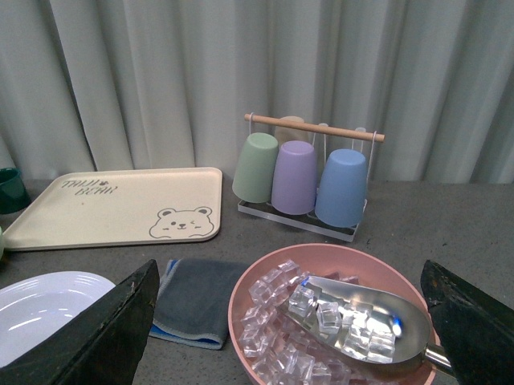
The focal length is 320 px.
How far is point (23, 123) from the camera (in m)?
0.687
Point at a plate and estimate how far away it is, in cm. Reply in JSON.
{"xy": [40, 304], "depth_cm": 42.2}
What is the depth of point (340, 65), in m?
0.669
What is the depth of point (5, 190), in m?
0.623
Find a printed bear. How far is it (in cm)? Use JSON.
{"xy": [188, 224], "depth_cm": 60.4}
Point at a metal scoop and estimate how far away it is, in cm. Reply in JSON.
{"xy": [348, 293], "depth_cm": 34.7}
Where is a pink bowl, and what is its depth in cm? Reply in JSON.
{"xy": [318, 258], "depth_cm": 39.9}
